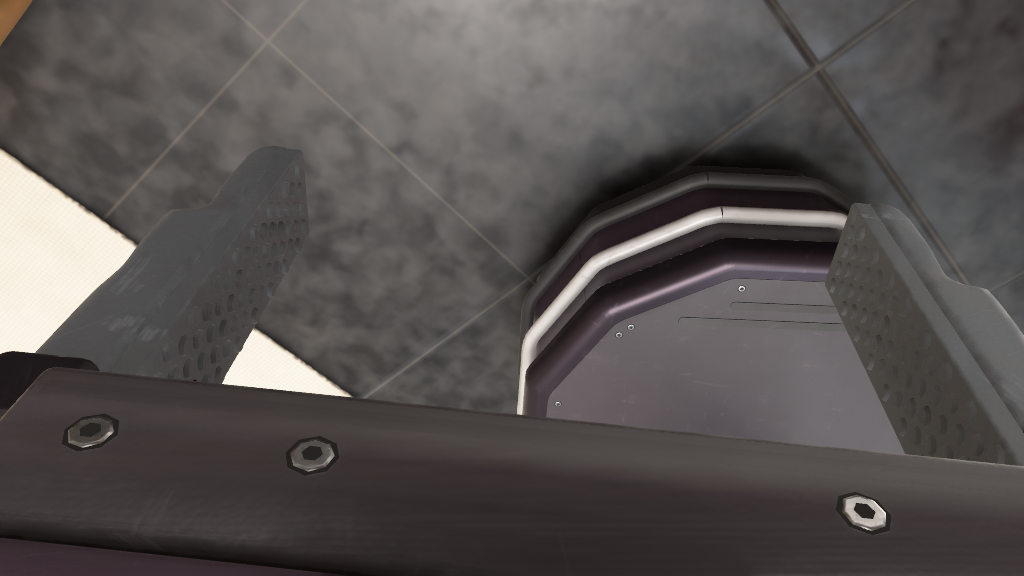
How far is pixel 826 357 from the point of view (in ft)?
2.711

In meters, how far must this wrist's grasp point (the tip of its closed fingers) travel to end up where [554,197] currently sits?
0.855

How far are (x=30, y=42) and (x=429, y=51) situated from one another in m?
0.456

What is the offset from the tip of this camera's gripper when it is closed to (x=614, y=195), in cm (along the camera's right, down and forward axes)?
(12.0, -10.5, 84.5)

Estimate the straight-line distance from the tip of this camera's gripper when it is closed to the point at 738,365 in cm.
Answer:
71.6

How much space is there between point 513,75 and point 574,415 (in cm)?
40.0

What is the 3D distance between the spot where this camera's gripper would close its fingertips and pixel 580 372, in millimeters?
689

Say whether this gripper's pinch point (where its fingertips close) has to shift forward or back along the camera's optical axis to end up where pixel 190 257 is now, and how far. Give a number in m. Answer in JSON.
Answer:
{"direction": "back", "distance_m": 0.042}

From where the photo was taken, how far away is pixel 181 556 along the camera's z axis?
0.064 m

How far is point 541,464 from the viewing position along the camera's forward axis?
73 mm

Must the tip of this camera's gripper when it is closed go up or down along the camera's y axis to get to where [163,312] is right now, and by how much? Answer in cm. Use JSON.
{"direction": "down", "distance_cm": 1.8}

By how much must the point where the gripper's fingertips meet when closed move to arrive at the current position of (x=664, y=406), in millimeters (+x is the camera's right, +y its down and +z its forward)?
(158, 147, 707)

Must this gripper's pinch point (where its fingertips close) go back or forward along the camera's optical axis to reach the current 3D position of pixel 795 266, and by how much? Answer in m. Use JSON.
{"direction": "forward", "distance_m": 0.599}

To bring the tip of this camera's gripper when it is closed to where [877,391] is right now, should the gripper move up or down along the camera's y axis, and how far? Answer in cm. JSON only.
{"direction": "down", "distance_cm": 3.3}

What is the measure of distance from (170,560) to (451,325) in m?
1.077

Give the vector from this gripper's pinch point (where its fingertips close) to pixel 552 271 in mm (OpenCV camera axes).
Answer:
(38, -6, 795)

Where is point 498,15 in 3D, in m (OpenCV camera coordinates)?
(-0.015, -0.305, 0.872)

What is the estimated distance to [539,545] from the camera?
6.5 cm

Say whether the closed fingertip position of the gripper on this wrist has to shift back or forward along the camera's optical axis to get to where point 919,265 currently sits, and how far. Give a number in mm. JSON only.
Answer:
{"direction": "back", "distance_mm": 27}

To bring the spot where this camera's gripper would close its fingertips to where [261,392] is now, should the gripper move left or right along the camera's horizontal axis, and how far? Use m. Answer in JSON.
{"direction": "left", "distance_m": 0.037}
